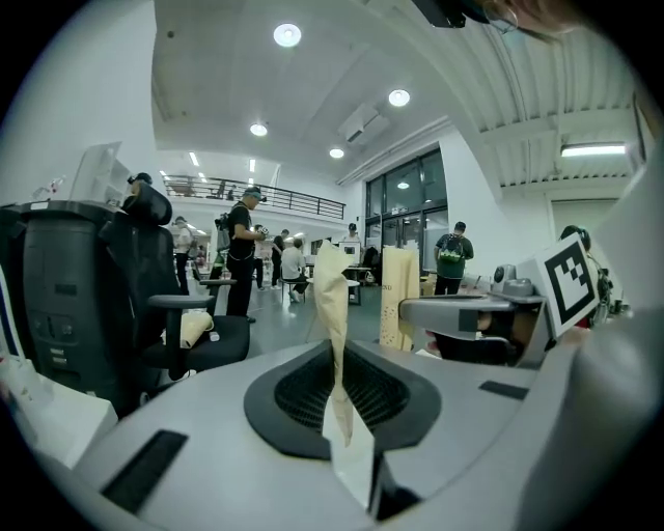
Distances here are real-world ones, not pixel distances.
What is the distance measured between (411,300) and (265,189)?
270.47 inches

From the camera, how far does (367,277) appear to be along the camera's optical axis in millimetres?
5532

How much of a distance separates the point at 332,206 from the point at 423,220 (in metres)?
3.907

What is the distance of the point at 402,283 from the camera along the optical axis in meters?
0.163

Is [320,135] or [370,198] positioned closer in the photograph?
[320,135]

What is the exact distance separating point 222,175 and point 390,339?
7.458m

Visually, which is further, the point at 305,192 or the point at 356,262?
the point at 305,192

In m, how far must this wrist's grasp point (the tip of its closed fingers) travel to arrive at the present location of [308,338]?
1.659

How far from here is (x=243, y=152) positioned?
465.8cm

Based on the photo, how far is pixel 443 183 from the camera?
3.764 metres

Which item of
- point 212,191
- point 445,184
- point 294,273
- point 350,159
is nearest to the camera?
point 294,273

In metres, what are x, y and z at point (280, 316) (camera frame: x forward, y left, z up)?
(2.162, 0.788, -0.762)

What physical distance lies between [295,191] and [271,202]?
3.685ft

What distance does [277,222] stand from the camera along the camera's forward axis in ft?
18.630

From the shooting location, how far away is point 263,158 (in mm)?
5068

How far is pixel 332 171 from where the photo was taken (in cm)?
644.4

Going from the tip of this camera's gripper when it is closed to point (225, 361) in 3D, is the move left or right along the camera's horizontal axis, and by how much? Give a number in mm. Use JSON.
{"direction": "left", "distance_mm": 443}

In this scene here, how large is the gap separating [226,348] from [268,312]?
1858 millimetres

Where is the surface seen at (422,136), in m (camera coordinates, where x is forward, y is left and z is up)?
(3.606, -2.684, 3.927)

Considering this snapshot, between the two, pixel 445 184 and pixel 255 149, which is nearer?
pixel 445 184

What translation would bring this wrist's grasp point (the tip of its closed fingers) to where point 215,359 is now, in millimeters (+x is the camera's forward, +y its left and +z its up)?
(369, 483, -324)

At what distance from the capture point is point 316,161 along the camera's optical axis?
5.841 metres

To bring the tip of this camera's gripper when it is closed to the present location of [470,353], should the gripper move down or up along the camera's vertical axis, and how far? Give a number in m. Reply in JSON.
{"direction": "down", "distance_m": 0.037}

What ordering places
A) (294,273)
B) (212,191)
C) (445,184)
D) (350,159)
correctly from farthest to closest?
(350,159)
(212,191)
(445,184)
(294,273)

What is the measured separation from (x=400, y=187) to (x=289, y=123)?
4475 mm

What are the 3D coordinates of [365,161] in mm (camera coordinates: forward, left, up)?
(5263, -1178, 3940)

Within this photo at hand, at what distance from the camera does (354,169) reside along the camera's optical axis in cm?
572.6
